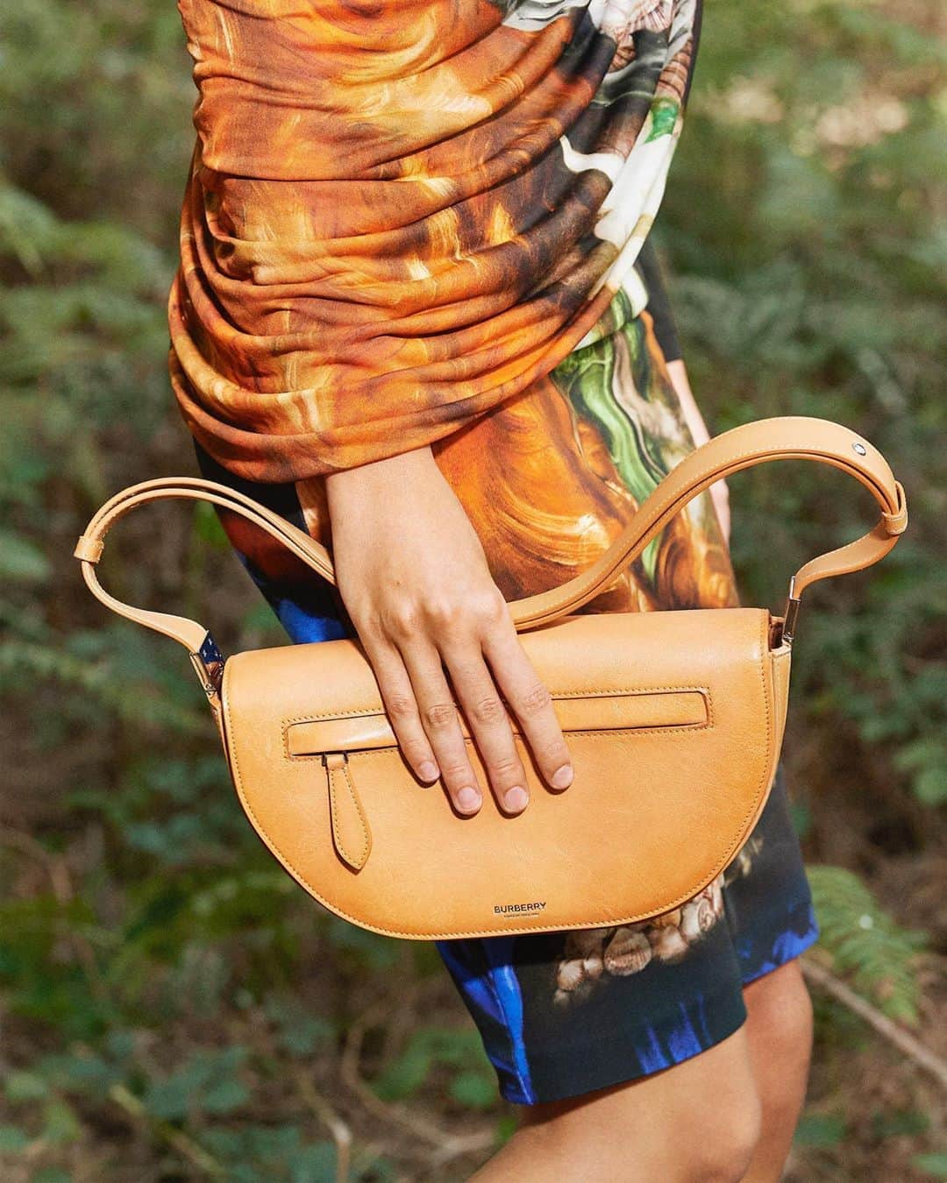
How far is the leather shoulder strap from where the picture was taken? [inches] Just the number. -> 36.2
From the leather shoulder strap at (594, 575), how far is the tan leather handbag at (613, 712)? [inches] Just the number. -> 2.7
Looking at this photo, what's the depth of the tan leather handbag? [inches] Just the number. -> 36.8
